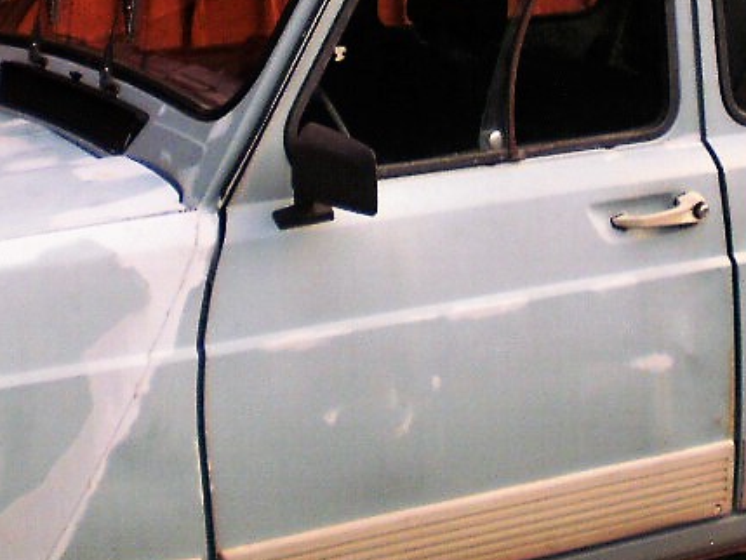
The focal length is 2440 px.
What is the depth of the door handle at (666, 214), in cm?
384.4
